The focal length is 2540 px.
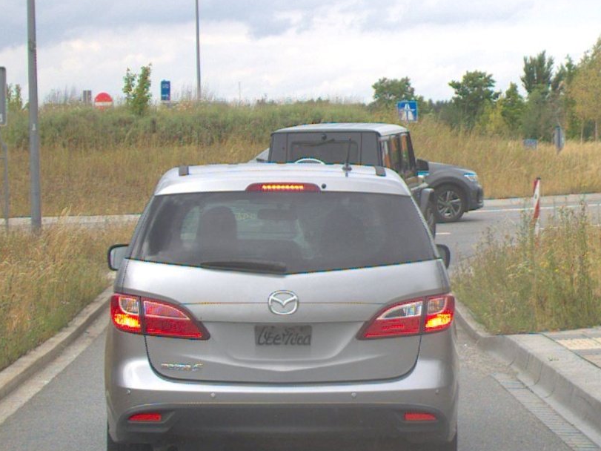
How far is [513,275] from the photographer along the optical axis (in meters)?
25.6

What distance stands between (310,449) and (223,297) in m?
0.91

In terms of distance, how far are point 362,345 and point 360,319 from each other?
119mm

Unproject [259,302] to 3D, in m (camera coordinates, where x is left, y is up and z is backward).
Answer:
(0.19, -0.35, -11.78)

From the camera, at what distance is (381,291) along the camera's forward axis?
464 inches

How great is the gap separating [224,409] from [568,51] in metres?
26.4

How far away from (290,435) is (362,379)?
43cm

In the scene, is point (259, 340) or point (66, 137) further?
point (66, 137)

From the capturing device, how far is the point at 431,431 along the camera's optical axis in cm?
1163

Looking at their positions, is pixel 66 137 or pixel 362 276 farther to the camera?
pixel 66 137

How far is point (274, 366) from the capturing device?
1174 cm

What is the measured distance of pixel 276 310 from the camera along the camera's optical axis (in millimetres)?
11737

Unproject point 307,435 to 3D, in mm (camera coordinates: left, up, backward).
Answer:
(-35, -966, -11738)

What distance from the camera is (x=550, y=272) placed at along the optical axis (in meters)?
24.6

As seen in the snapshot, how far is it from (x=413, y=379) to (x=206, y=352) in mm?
975

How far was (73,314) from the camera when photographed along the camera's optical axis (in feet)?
77.7

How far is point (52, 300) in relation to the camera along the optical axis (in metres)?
22.5

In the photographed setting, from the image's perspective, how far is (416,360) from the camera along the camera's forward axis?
11.8 metres

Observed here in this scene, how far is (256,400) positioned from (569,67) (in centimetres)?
2625

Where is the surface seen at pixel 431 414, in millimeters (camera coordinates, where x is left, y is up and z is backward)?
(-608, -869, -11766)
